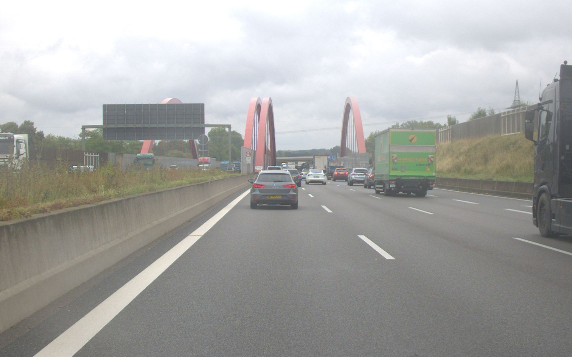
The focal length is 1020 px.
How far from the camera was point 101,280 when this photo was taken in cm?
1341

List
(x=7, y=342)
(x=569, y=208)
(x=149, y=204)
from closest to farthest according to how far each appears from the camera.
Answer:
(x=7, y=342) < (x=149, y=204) < (x=569, y=208)

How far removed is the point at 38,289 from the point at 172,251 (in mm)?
7953

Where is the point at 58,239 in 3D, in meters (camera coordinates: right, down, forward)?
(-2.56, 0.73, 11.60)

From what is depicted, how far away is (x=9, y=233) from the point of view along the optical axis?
961cm

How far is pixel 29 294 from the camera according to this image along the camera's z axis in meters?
9.84

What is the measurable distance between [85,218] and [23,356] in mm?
5431

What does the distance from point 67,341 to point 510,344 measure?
3841mm

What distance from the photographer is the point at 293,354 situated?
8.31m

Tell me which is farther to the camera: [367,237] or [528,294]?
[367,237]

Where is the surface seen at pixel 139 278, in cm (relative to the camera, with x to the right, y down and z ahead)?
(-193, 137, 1361)

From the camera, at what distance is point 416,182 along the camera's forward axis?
54742 mm

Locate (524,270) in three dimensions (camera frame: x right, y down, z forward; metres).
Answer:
(3.72, 1.47, 15.81)

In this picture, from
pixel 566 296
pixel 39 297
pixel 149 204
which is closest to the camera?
pixel 39 297

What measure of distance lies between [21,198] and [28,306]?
7836mm

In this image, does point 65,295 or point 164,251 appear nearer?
point 65,295

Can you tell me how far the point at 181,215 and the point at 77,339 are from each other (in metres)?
16.1

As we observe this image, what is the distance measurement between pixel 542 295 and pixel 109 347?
19.7 feet

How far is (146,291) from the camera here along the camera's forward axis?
40.7 feet

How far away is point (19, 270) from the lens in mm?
9801

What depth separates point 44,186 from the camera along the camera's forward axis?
20.2 meters

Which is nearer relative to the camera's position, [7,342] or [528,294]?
[7,342]

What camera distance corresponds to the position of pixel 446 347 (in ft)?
28.9
